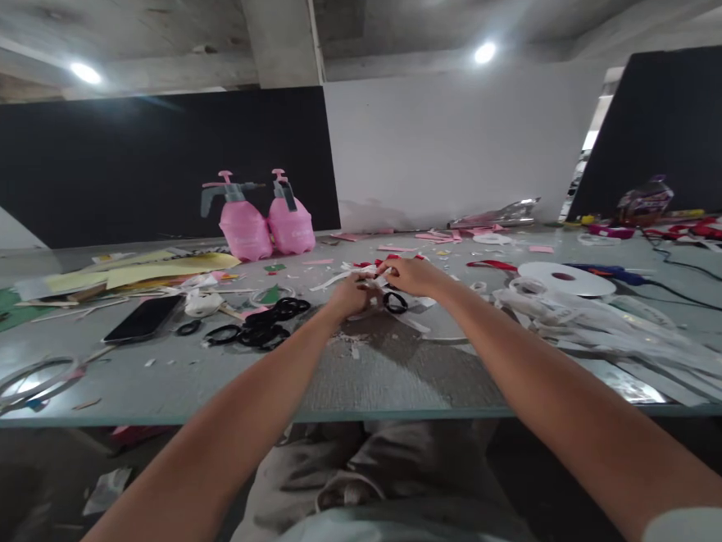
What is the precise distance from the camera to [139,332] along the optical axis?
0.423 m

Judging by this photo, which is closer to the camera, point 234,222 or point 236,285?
point 236,285

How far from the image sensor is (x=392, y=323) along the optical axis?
426 millimetres

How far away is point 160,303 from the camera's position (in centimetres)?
52.1

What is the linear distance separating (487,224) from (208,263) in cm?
96.4

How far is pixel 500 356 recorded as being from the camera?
0.947 feet

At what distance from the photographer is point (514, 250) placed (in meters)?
0.731

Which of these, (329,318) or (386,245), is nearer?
(329,318)

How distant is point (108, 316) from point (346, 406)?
530 mm

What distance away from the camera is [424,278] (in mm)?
380

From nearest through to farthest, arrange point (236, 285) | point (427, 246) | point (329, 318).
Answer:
1. point (329, 318)
2. point (236, 285)
3. point (427, 246)

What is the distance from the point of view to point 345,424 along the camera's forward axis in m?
0.464

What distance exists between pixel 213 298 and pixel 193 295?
89 mm

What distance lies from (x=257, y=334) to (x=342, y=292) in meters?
0.158

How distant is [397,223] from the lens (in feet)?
3.176

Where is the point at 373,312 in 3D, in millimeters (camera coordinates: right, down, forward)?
(21, 93, 447)

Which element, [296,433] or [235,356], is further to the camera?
[296,433]

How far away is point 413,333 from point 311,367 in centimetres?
16.6

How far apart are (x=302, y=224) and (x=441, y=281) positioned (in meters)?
0.507

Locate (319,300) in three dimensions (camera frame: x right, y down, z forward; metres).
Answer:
(-0.083, 0.076, 0.510)

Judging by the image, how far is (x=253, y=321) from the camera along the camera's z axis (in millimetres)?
414

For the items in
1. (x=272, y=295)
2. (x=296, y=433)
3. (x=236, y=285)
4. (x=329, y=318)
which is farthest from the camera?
(x=236, y=285)

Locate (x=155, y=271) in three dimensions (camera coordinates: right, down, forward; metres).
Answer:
(-0.562, 0.000, 0.687)
